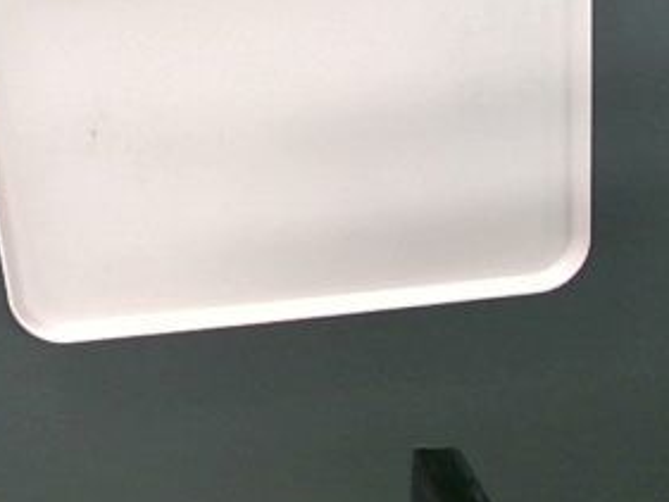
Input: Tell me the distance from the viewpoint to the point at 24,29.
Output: Close to 49.2 centimetres.
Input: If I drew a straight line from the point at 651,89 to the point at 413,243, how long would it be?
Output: That's roughly 16.3 centimetres.
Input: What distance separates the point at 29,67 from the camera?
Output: Somewhere near 50.1 centimetres.
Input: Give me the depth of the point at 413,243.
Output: That's 57.5 centimetres.
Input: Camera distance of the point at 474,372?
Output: The point at 474,372 sits about 61.3 centimetres away.
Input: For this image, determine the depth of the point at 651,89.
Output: It's roughly 55.7 centimetres from the lens.
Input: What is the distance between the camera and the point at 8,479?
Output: 60.1 centimetres, roughly.
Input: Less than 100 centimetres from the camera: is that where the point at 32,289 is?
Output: yes
